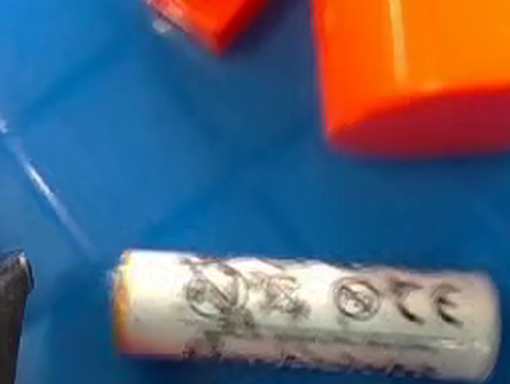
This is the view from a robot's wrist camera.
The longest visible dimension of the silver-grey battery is 4.8cm.
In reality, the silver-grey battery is 1.3cm wide.
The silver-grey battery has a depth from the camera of 9.9cm.
